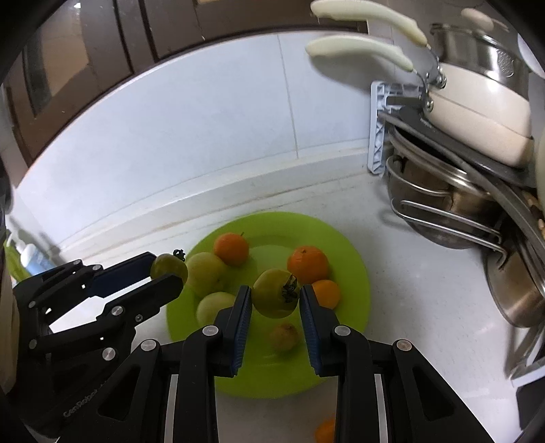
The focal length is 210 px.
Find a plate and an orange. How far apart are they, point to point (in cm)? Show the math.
Plate: at (267, 374), depth ~ 15.5 cm
Orange: at (231, 248), depth ~ 23.0 cm
Difference across the image ~ 11.6 cm
Depth difference = 23.0 - 15.5 = 7.5 cm
Distance = sqrt(difference across the image**2 + depth difference**2) = sqrt(11.6**2 + 7.5**2) = 13.8 cm
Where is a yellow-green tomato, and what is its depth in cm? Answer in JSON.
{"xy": [165, 263], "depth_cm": 13.0}
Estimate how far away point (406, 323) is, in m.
0.171
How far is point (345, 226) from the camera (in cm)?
27.3
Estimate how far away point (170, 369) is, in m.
0.062
